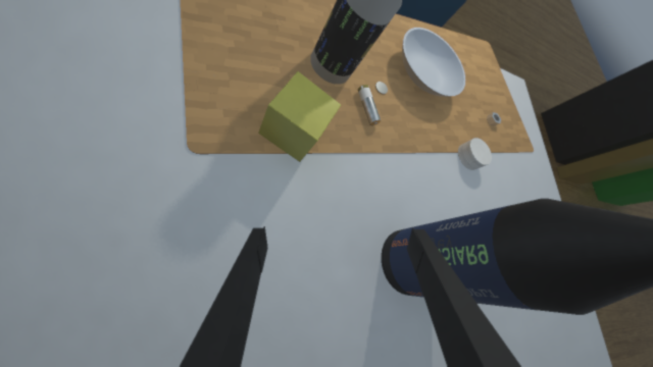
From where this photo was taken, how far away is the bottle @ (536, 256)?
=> about 141 millimeters
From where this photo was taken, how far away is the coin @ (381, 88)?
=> about 343 millimeters
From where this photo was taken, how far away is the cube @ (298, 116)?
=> about 217 millimeters
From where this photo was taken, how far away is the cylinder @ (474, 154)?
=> about 350 millimeters
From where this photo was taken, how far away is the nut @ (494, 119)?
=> about 420 millimeters
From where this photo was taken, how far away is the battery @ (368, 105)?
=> about 309 millimeters
